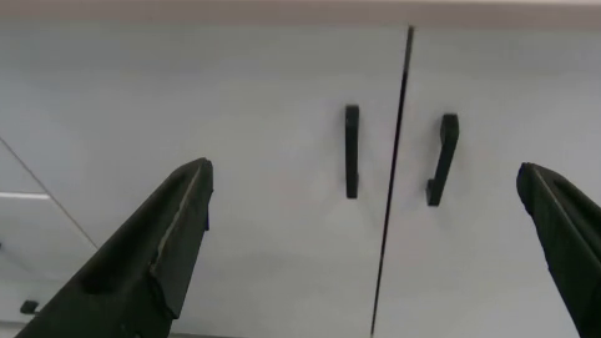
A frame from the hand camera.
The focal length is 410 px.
(1) The spot at pixel (572, 210) and the cabinet doors at pixel (397, 197): distance?
Solution: Roughly 30.3 centimetres.
(2) Looking at this photo, what's the depth of the cabinet doors at pixel (397, 197)?
Solution: Roughly 39.4 centimetres.
(3) Camera-to-spot at pixel (131, 298) range?
Solution: Roughly 7.9 centimetres.
(4) What's the straight distance from the spot at pixel (131, 298) over to the spot at pixel (60, 313)?
Solution: Roughly 1.1 centimetres.
